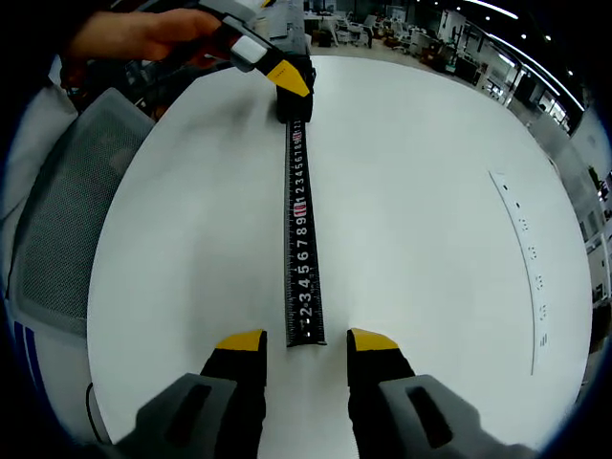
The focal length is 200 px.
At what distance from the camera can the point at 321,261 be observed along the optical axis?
0.16 m

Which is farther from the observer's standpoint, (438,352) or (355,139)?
(355,139)

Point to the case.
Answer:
[292, 95]

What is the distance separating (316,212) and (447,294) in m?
0.14

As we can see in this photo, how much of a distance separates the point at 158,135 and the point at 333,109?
30.2 centimetres

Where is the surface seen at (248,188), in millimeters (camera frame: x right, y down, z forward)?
(-60, -46, 187)

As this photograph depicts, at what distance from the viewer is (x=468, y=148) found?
0.22 m

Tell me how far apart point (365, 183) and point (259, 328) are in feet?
0.52

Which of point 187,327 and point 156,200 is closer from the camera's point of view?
point 187,327

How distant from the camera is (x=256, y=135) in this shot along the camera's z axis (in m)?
0.22

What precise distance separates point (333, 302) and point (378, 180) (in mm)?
125

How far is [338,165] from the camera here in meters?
0.20

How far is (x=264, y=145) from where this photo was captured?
0.21 meters

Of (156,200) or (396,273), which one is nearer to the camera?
(396,273)

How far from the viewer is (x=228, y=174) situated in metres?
0.20

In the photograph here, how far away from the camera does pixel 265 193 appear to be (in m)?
0.18

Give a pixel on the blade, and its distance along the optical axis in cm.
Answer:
[303,240], 14.6 cm

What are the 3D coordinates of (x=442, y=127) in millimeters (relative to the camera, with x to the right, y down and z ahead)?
(212, -174, 240)

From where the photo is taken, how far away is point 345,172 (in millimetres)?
193
